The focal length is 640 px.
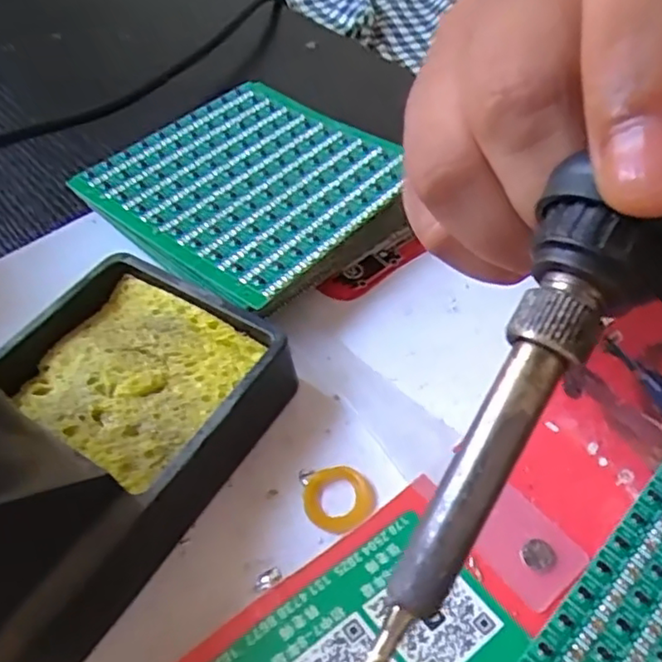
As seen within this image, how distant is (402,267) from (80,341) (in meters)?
0.113

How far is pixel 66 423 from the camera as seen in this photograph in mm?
176

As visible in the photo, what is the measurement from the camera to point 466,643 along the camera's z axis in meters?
0.149

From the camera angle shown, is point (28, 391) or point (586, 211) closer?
point (586, 211)

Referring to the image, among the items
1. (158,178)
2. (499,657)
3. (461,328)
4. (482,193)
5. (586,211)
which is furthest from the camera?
(158,178)

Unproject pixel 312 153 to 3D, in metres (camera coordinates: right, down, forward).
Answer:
(-0.007, -0.069, 0.248)

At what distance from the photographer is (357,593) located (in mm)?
155

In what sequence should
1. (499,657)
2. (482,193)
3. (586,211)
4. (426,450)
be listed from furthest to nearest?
(426,450), (499,657), (482,193), (586,211)

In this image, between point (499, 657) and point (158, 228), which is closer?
point (499, 657)

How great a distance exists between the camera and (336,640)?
0.481ft

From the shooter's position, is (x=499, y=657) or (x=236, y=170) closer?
(x=499, y=657)

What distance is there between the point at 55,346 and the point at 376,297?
10.5 cm

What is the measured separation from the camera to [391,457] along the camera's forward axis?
0.601 feet

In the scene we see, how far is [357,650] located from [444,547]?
6.9cm

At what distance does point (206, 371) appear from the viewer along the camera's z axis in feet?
0.613

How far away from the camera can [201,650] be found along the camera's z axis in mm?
145

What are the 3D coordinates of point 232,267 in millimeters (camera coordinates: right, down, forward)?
(-32, -20, 206)

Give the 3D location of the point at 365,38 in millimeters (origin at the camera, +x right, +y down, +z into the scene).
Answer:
(37, -311, 681)

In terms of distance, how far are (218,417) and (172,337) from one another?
38 mm

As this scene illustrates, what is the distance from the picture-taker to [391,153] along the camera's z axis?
24.3 centimetres

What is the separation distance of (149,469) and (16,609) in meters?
0.044

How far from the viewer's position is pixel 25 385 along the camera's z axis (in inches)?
7.38

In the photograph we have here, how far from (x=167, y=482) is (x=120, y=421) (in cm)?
2.9
